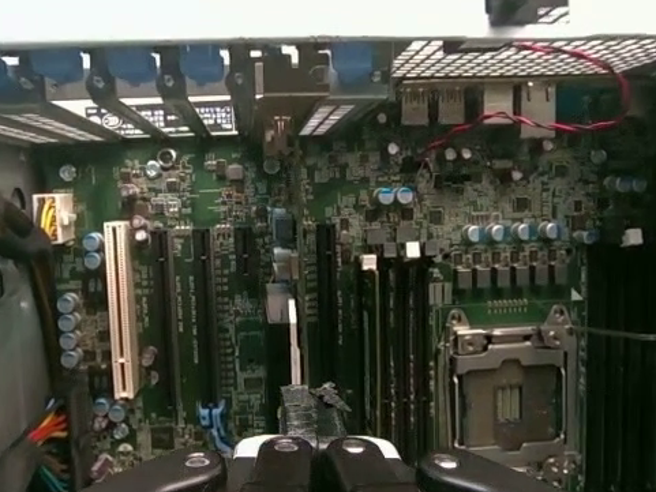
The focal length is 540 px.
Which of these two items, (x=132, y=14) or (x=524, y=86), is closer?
(x=132, y=14)

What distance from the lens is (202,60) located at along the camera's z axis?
14.4 cm

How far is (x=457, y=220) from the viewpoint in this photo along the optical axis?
282mm

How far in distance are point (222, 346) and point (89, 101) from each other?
149 millimetres

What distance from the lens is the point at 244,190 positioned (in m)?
0.27

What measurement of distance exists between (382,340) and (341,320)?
23 mm

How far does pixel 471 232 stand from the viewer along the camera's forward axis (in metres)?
0.28

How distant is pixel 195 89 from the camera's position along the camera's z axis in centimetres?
15.5

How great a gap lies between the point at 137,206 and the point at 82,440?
0.381ft

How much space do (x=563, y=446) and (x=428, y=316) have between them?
106 millimetres

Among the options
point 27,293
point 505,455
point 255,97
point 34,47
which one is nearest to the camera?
point 34,47

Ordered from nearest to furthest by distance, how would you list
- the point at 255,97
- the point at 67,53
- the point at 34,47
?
the point at 34,47 < the point at 67,53 < the point at 255,97

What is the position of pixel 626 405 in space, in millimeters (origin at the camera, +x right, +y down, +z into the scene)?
(161, 86, 303)

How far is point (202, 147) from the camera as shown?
261mm

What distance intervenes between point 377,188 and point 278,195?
0.05m

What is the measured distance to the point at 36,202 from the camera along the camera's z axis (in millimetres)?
230

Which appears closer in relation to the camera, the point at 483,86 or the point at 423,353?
the point at 483,86

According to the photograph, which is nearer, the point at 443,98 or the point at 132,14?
the point at 132,14

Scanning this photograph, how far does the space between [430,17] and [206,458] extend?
4.11 inches

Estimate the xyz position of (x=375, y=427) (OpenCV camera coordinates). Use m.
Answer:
(0.024, 0.094, 0.281)

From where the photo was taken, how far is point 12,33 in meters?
0.11

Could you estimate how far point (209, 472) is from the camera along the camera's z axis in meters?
0.10

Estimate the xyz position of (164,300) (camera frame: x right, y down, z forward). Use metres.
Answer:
(-0.080, 0.027, 0.257)
